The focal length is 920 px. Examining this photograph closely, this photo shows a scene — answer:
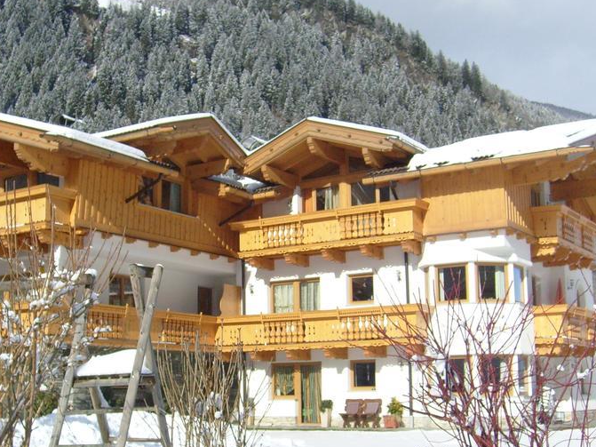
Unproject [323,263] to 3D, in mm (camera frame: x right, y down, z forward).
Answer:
(773, 1208, 27793)

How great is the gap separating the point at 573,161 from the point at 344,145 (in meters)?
6.19

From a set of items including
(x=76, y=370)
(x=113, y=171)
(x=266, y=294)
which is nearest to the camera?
(x=76, y=370)

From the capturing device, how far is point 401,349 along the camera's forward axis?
212 inches

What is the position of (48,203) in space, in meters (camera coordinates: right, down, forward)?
(-6.07, -0.48, 22.06)

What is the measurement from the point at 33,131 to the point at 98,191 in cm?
257

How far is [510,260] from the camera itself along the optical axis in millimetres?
24546

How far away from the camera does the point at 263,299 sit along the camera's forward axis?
28.8 meters

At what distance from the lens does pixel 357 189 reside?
2767 centimetres

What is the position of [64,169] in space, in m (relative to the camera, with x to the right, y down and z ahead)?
(-6.03, -1.40, 23.46)

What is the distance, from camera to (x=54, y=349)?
703cm

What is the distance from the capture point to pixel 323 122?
26357mm

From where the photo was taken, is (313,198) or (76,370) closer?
(76,370)

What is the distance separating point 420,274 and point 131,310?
8088 millimetres

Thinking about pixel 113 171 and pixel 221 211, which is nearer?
pixel 113 171

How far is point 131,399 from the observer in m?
9.34

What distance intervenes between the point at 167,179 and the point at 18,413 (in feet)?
67.4

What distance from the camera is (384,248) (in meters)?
26.5

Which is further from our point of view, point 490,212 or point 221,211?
point 221,211

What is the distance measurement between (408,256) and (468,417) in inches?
845

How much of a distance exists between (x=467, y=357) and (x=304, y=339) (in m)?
21.3

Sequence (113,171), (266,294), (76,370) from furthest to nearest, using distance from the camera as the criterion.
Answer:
1. (266,294)
2. (113,171)
3. (76,370)

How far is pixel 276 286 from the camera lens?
28.7 meters
